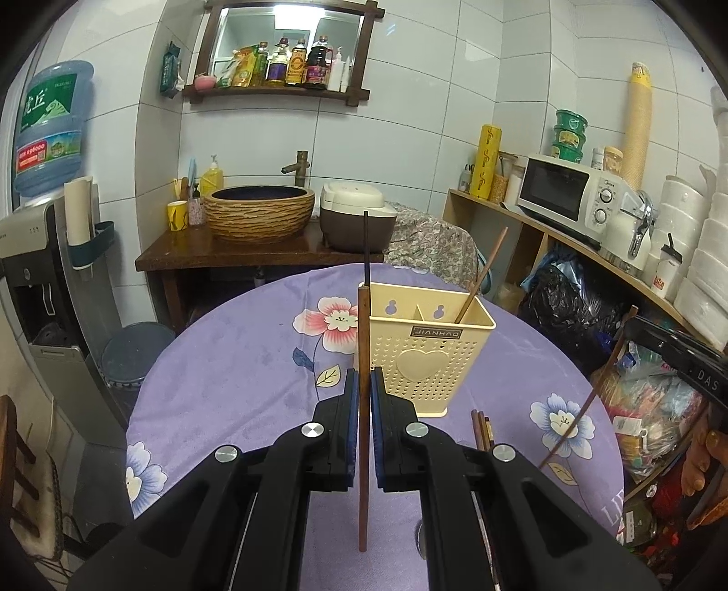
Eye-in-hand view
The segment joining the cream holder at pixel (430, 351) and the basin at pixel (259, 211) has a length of 645 millimeters.
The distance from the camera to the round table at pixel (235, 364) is 368 millimeters.
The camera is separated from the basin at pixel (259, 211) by 713 millimeters.
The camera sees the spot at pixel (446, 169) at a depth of 1237 millimeters.
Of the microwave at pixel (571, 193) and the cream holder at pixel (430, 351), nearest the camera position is the cream holder.
